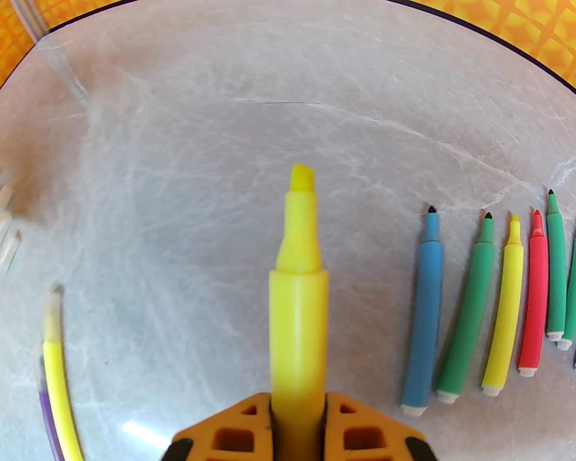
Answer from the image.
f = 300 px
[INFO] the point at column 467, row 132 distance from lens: 7.7 inches
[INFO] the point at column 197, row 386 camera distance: 6.0 inches
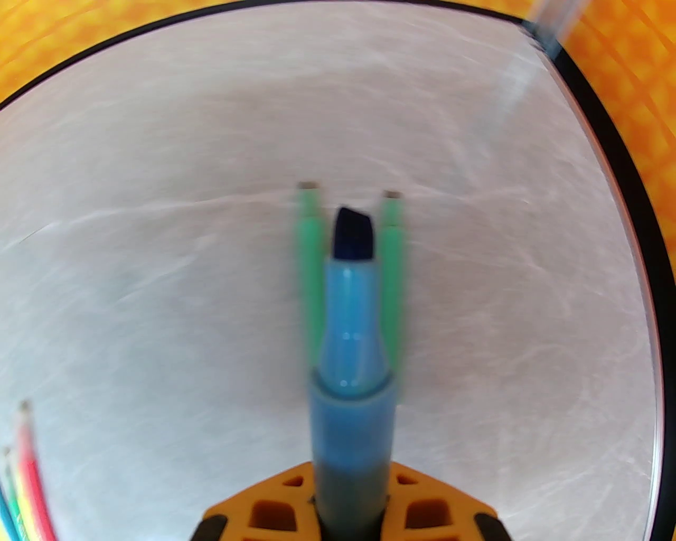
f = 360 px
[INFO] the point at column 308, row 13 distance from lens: 10.0 inches
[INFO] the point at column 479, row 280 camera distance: 7.7 inches
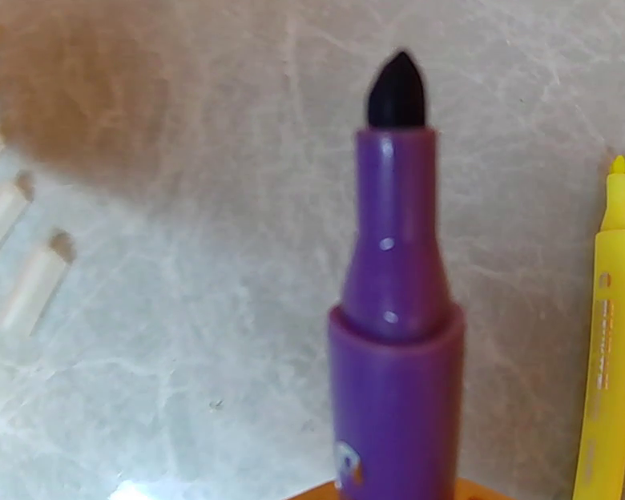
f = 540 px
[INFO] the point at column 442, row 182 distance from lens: 6.6 inches
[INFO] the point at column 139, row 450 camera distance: 6.7 inches
